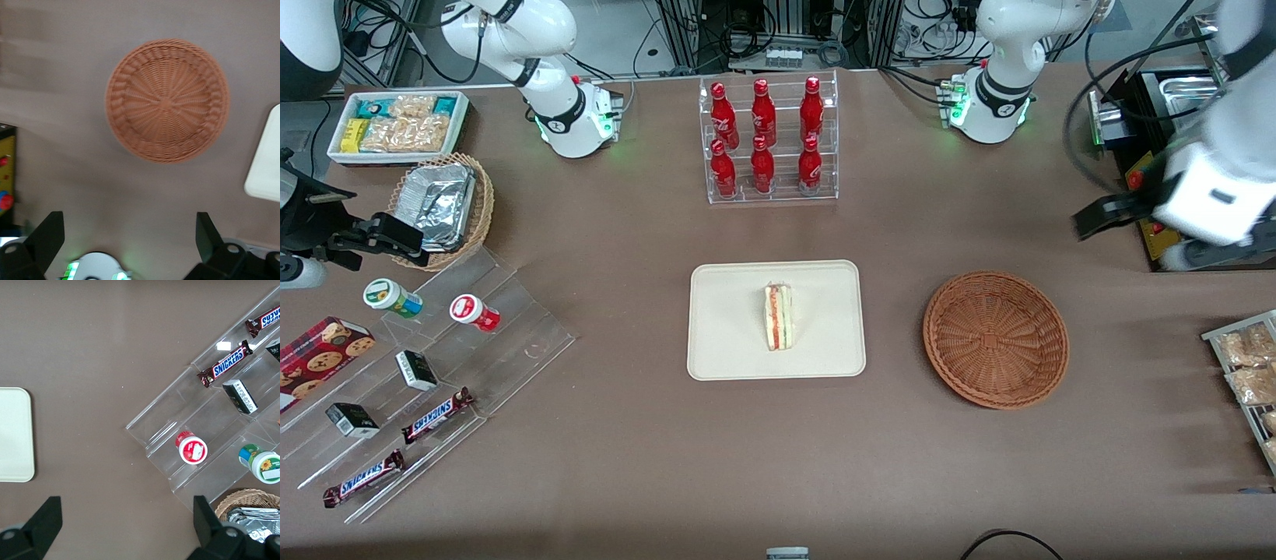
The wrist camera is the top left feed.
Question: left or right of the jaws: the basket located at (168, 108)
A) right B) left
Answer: A

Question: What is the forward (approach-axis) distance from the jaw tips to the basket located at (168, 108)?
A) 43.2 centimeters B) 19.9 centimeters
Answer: A

